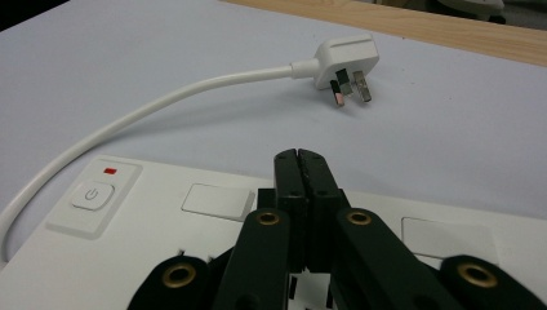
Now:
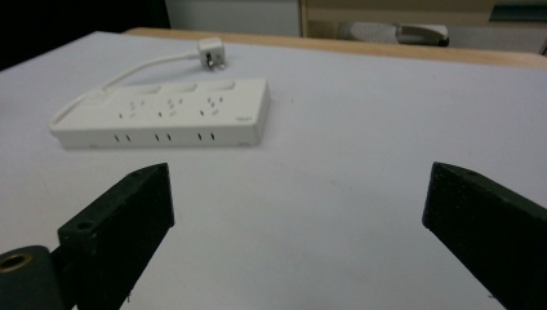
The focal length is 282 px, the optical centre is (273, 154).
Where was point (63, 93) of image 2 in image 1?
[43, 122]
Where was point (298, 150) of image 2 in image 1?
out of view
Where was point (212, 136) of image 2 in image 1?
out of view
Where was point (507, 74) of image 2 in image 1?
out of view
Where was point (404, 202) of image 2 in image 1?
out of view
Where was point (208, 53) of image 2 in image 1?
[341, 69]
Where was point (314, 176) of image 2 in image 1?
out of view
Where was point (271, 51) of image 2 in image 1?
[461, 61]
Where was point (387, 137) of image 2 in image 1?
out of view
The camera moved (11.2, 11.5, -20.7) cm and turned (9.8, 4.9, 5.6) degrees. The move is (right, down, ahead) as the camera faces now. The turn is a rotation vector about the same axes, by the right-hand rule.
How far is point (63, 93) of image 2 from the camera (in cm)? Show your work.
Same point in image 1: (43, 122)
Lens distortion: small
Corrected for the turn = (43, 122) rotated by (-9.8, -4.9, -5.6) degrees = (-1, 195)
Disparity in y = 195 - 93 = 102 px
Pixels from centre = 195 - 154 = 41 px
Depth = (focal length · move down - pixels from centre · move ahead) / disparity = (282 · 11.5 - 41 · (-20.7)) / 102 = (3243 - (-848.7)) / 102 = 4091.7 / 102 = 40.1 cm
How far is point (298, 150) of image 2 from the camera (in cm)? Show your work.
Same point in image 1: out of view, so can't triangulate
Depth by eye ≈ 24.7 cm
